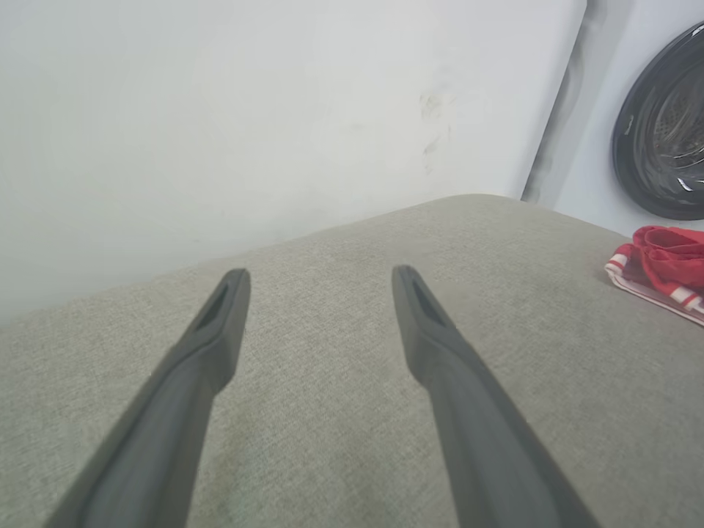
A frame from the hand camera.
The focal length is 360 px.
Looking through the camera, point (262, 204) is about 52.3 cm away.
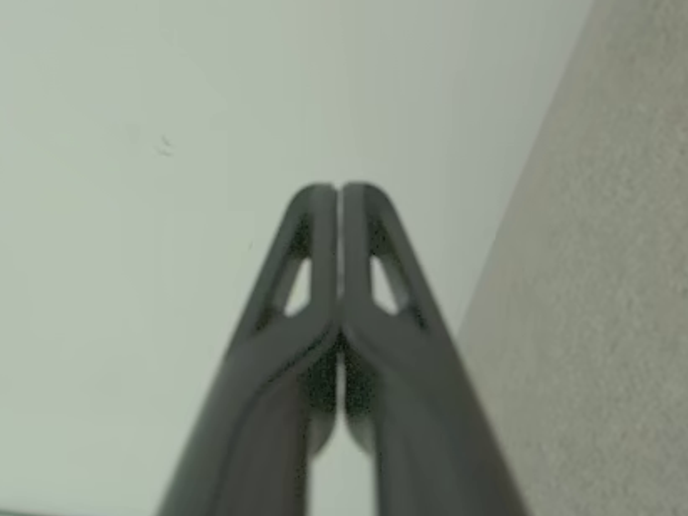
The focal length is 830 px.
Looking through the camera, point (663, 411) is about 28.0 cm away.
